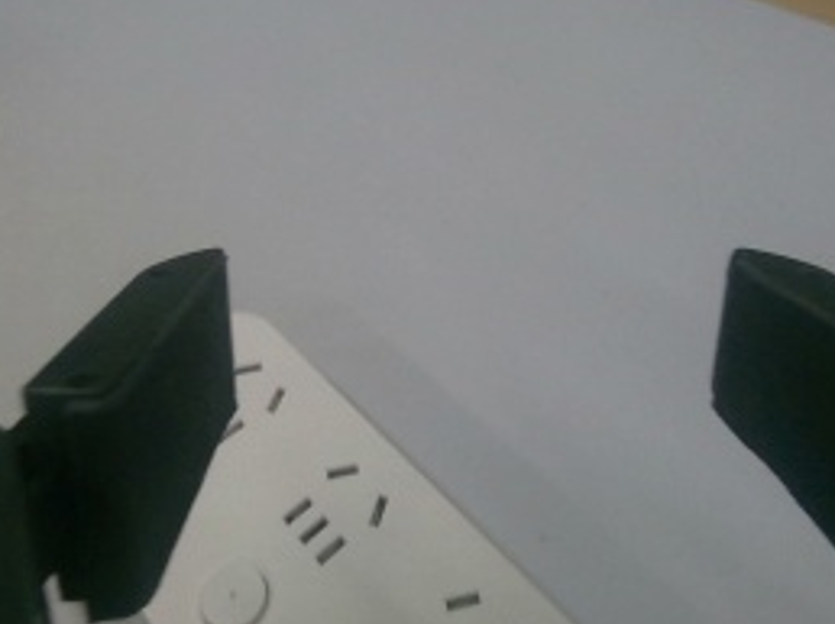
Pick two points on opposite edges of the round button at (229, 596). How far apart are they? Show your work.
Real size: about 1.5 cm
Edges: (202, 596), (267, 596)
Apparent size = 267 - 202 = 65 px
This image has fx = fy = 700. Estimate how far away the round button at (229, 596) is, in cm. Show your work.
Distance = focal length * real size / apparent size = 700 * 1.5 / 65 = 16.2 cm
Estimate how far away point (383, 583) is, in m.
0.16
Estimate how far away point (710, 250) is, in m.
0.27
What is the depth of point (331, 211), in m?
0.28
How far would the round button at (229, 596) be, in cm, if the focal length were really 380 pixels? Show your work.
Distance = focal length * real size / apparent size = 380 * 1.5 / 65 = 8.8 cm
